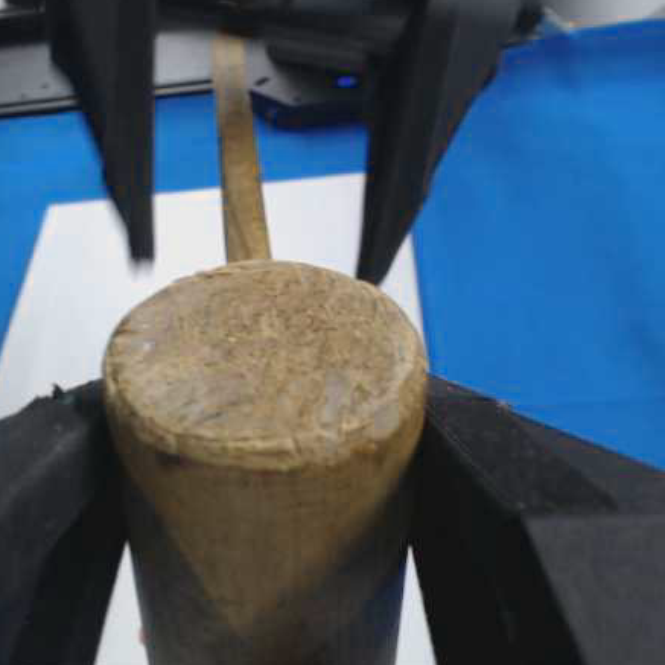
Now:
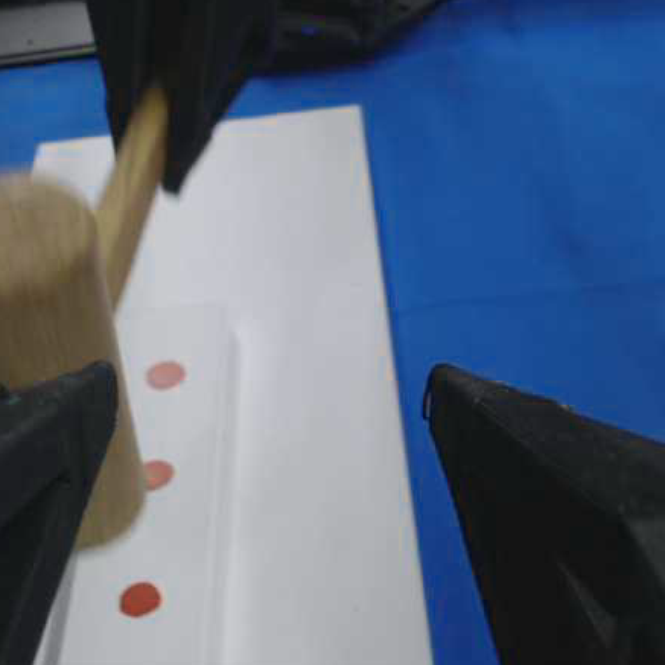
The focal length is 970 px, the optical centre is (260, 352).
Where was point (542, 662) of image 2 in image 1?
on the gripper
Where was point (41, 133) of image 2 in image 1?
[51, 193]
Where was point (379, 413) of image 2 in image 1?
hidden
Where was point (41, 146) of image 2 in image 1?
[51, 211]
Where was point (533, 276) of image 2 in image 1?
[604, 385]
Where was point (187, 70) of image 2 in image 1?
moved
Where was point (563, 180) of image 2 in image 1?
[636, 264]
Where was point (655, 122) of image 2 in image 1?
out of view
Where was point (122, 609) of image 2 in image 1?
out of view
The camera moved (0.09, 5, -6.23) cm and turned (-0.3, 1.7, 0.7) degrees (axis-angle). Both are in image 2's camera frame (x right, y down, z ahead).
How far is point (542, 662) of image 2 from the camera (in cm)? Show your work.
Match in image 1: it moves with the camera, so can't triangulate
Depth by eye ≈ 12.2 cm
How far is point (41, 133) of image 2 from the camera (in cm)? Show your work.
Match in image 1: (51, 193)
Lens distortion: small
Without the rotation = (51, 193) rotated by (0.3, -1.7, -0.7) degrees = (19, 189)
Parallax in y = 189 − 133 = 56 px
Pixels from centre = 189 − 352 = -163 px
Depth = (focal length × move down − pixels from centre × move ahead) / parallax = (970 × 5 − (-163) × (-6.23)) / 56 = (4850 − 1015.49) / 56 = 3834.51 / 56 = 68.5 cm
